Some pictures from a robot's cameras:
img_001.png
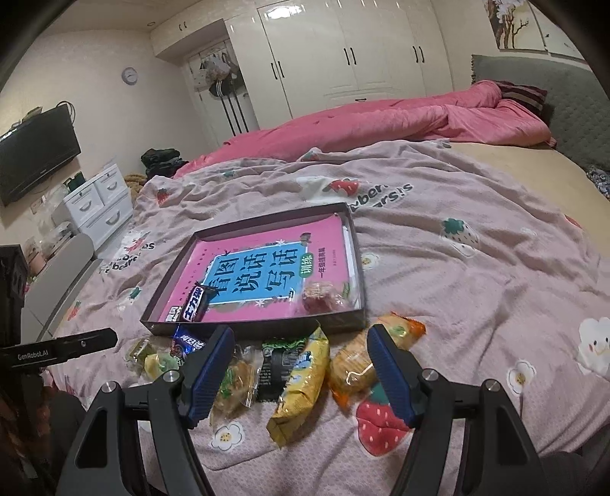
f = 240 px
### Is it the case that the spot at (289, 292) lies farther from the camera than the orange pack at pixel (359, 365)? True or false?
True

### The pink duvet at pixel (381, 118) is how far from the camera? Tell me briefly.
About 27.3 inches from the camera.

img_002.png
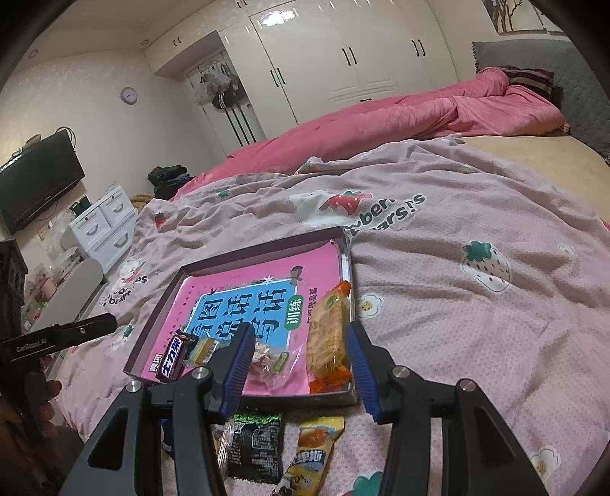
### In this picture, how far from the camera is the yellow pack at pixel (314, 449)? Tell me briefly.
It's roughly 5.0 inches from the lens.

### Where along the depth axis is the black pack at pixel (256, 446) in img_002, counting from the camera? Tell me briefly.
5.6 inches or so.

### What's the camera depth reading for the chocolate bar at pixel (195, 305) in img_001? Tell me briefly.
11.4 inches from the camera.

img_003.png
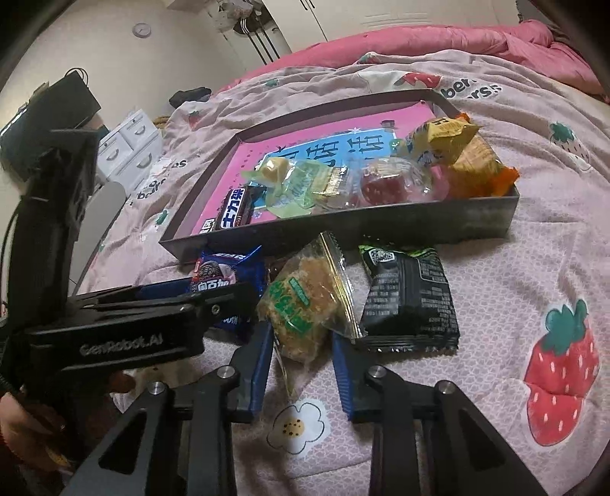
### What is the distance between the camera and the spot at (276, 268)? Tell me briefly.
6.5 inches, roughly.

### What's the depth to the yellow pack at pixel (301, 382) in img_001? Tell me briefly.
I'd estimate 6.7 inches.

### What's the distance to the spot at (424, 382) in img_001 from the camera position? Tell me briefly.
2.6 inches or so.

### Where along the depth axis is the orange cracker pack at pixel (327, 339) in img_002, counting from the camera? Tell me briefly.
Around 7.0 inches.

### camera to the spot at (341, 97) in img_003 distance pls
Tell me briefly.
Depth: 12.9 inches.

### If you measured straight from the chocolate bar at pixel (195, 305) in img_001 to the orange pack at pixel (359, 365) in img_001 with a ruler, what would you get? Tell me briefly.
Roughly 8.8 inches.

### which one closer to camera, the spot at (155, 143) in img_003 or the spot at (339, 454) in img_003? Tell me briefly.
I'd say the spot at (339, 454) in img_003.

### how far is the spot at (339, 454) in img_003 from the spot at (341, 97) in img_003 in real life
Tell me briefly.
Roughly 18.1 inches in a straight line.

